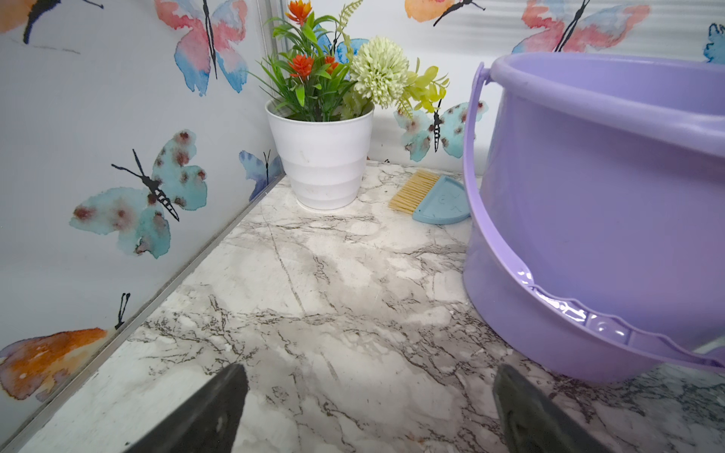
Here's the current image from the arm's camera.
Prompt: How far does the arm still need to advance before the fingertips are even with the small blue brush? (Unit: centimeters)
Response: 27.6 cm.

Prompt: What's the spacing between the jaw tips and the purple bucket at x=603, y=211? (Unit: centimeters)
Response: 12.1 cm.

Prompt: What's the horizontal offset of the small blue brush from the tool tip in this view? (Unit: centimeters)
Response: 9.2 cm right.

